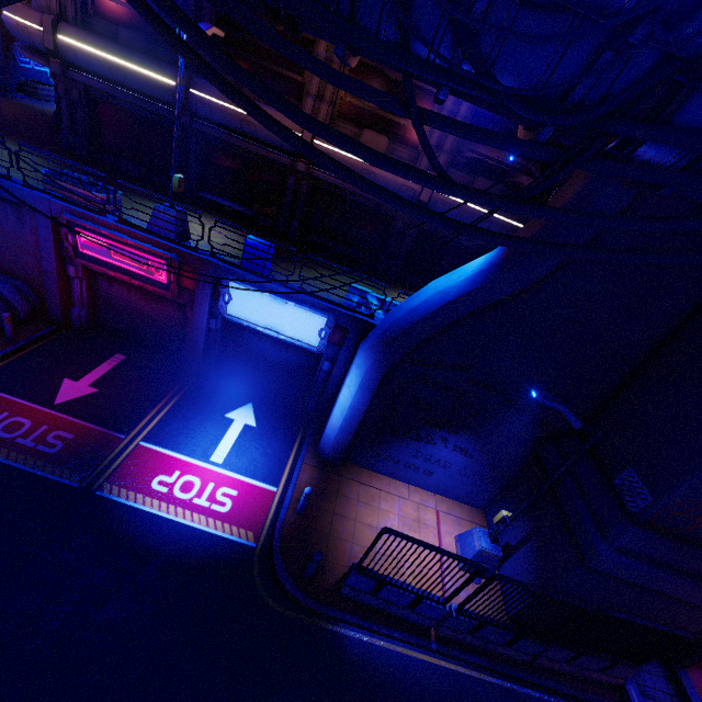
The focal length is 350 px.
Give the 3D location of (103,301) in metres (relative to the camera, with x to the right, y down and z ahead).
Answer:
(-9.42, -1.90, 13.37)

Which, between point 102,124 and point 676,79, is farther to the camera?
point 102,124

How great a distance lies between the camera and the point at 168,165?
1594 centimetres

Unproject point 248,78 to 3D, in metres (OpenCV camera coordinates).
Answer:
(-1.27, -3.39, 4.36)

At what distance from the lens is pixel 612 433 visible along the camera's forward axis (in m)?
9.20

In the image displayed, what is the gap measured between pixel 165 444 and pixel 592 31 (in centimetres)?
1234

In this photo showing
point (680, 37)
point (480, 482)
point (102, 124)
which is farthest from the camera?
point (102, 124)

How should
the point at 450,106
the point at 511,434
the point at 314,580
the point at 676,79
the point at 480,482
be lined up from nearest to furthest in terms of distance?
the point at 676,79 < the point at 314,580 < the point at 511,434 < the point at 480,482 < the point at 450,106

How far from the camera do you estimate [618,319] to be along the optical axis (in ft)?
28.3

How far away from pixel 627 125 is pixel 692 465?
22.4 ft

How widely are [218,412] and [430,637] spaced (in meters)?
9.11

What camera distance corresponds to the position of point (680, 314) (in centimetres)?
837

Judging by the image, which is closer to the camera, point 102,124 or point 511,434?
point 511,434

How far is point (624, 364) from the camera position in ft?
30.1

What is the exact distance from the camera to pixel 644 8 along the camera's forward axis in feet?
9.38

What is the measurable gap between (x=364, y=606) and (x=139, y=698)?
485 cm

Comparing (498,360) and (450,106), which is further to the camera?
(450,106)

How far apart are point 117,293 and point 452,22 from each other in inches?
533

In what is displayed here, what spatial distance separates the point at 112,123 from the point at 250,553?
18.3 meters

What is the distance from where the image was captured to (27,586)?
23.6ft

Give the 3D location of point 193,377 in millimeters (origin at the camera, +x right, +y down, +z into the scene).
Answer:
(-6029, 1029, 13445)

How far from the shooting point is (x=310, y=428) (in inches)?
516

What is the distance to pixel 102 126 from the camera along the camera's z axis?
15.5m
